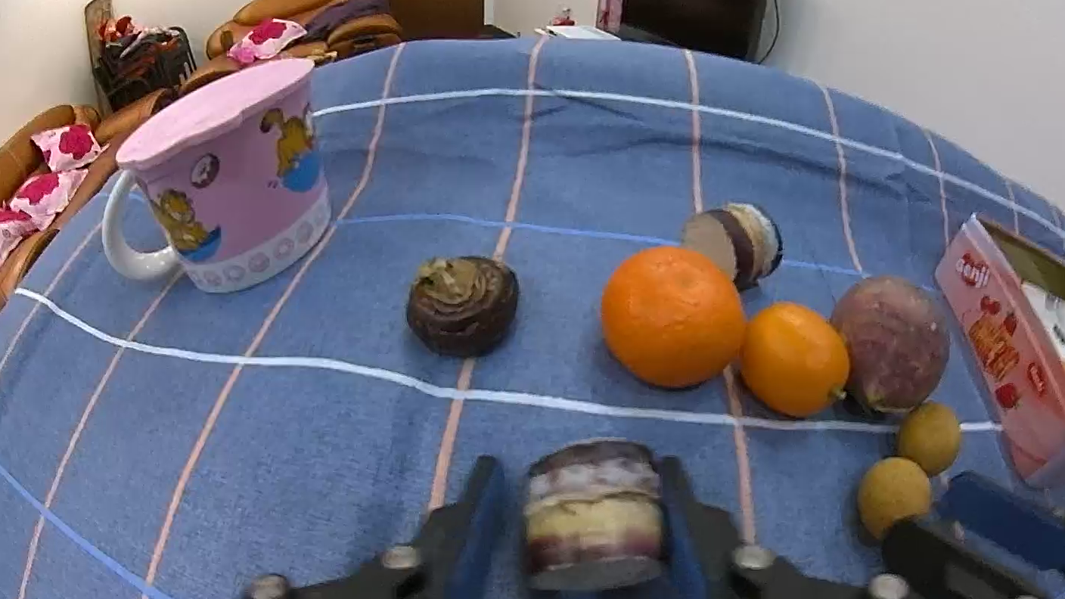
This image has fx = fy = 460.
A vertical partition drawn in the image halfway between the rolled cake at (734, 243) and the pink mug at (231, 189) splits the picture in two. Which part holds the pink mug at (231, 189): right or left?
left
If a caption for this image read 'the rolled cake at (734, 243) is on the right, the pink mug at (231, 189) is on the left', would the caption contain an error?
no
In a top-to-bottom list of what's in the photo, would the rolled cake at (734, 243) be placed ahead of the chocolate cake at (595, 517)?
yes
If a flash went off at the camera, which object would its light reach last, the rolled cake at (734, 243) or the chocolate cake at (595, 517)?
the rolled cake
